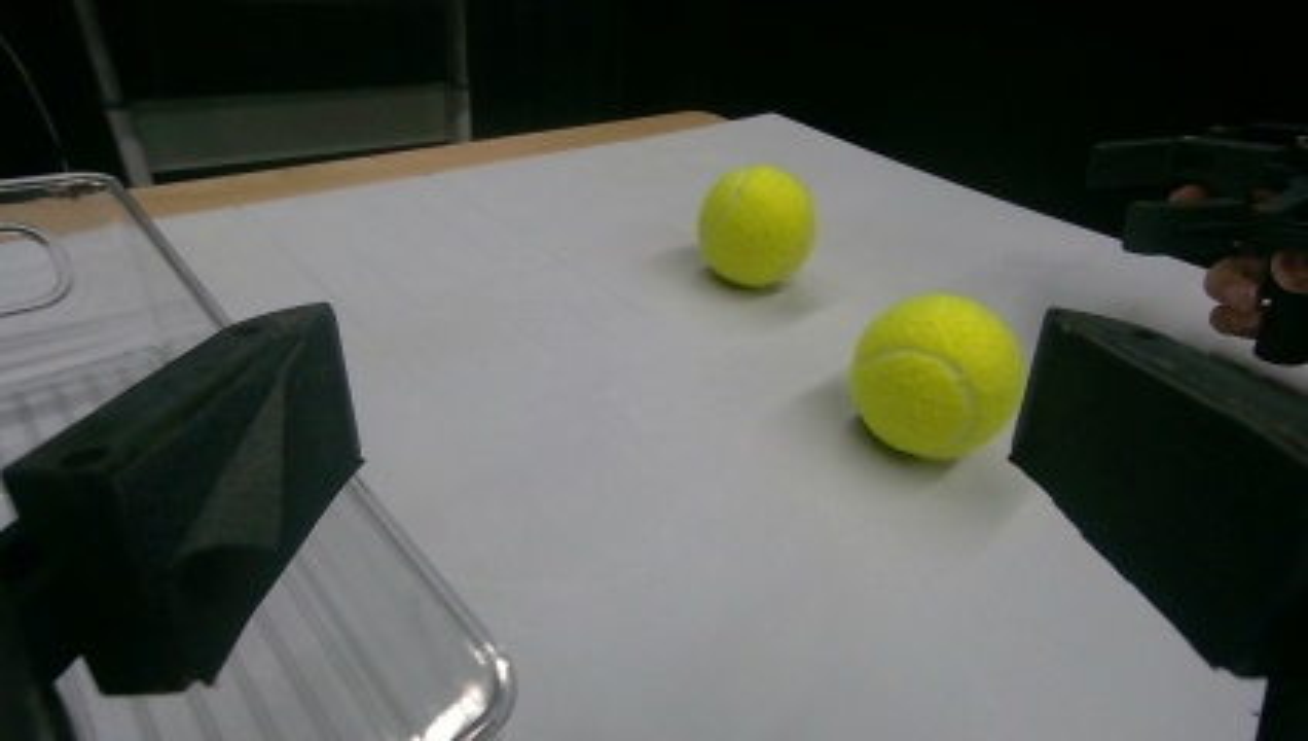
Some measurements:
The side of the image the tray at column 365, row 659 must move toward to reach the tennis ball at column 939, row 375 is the right.
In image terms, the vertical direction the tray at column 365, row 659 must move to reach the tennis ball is up.
